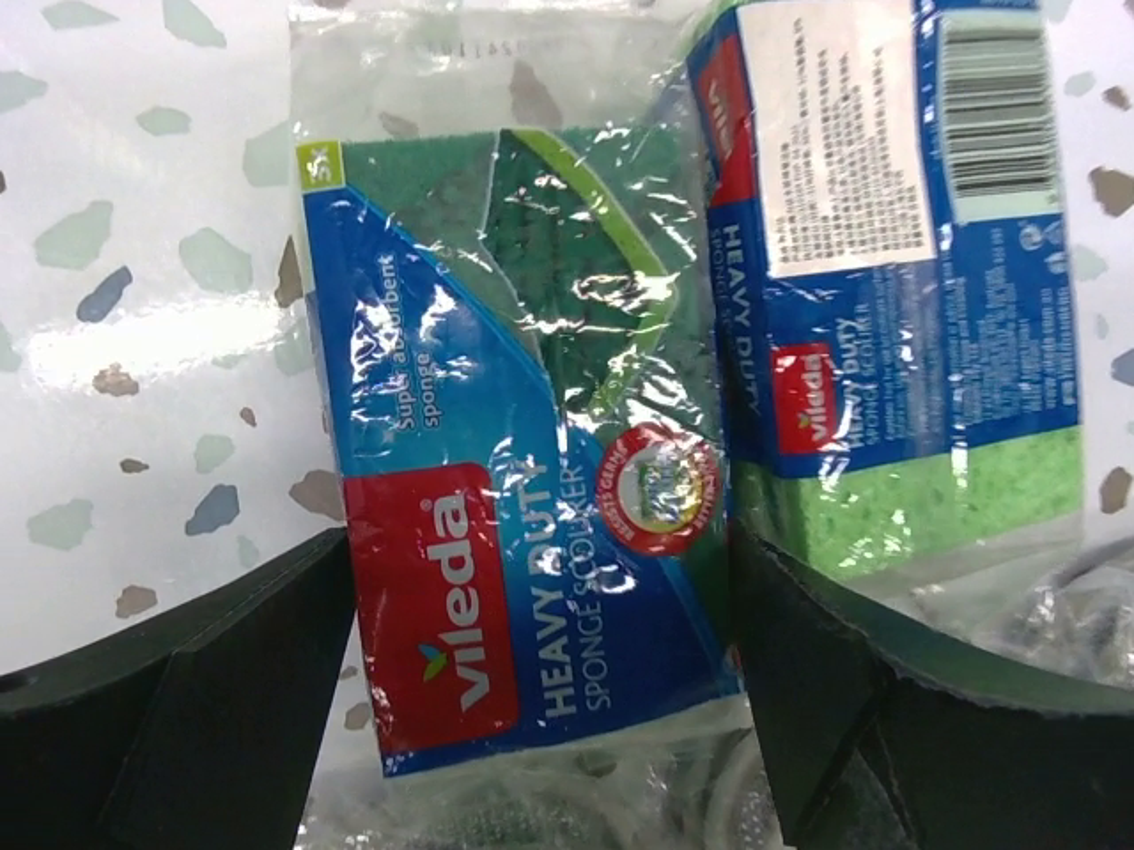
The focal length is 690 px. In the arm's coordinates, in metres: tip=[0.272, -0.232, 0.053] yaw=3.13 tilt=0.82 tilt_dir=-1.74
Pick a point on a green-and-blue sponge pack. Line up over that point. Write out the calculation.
Green-and-blue sponge pack: pixel (516, 514)
Going straight down, the gripper lands at: (540, 544)
Error right in the picture ≈ -0.007 m
Error up in the picture ≈ 0.010 m
Picture right, in the arm's axes = (cos(yaw), sin(yaw)) = (cos(3.13), sin(3.13)) = (-1.000, 0.012)
Picture up, in the arm's axes = (-sin(yaw), cos(yaw)) = (-0.012, -1.000)
Move = error right × picture right + error up × picture up = -0.007 × (-1.000, 0.012) + 0.010 × (-0.012, -1.000) = (0.007, -0.010) m
Goal = tip + move = (0.272, -0.232) + (0.007, -0.010) = (0.279, -0.242) m
Distance to move = √(0.007² + (-0.010)²) = 0.012 m
Lined up before moving (within 0.02 m)? 0.012 < 0.02, so yes
